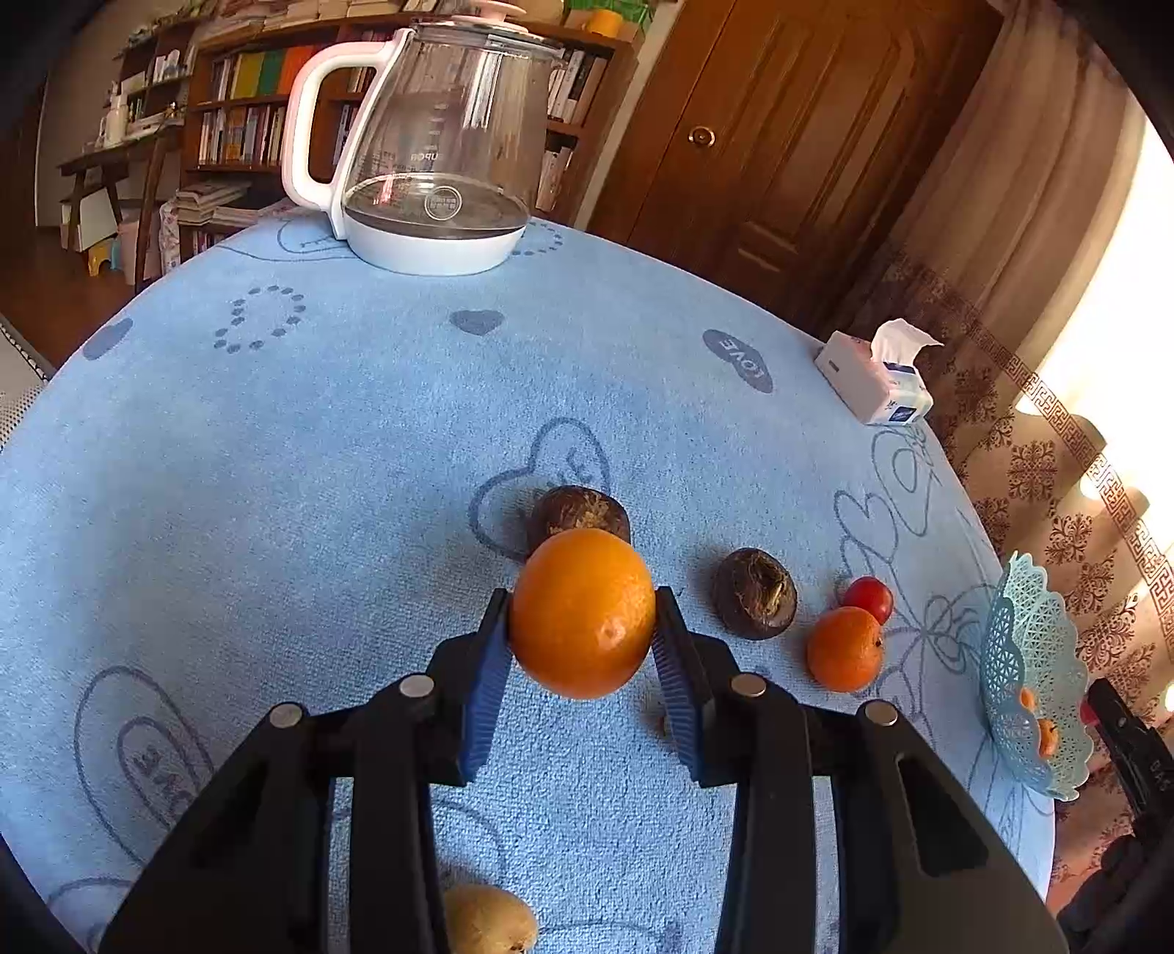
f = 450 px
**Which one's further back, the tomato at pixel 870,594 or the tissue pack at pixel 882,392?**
The tissue pack is farther.

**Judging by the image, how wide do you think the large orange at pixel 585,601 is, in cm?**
Just about 3.5 cm.

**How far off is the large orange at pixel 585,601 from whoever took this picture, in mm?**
I'd estimate 99 mm.

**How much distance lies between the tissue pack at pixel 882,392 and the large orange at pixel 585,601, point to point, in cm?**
Estimated: 38.5 cm.

